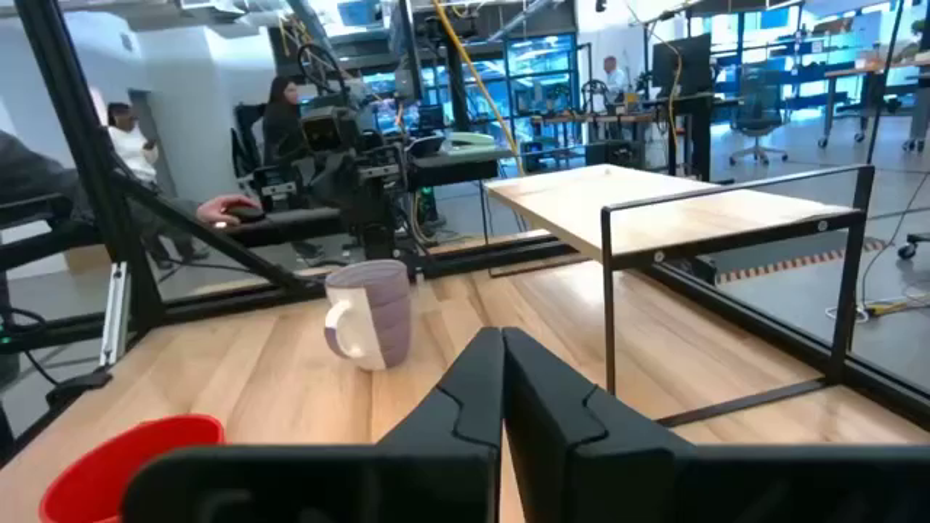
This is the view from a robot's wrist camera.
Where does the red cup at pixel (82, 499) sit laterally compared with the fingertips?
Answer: left 222 mm
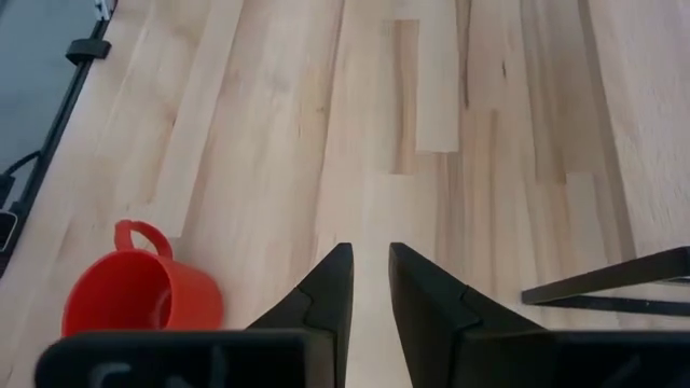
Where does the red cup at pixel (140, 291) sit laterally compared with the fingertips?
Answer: left 187 mm
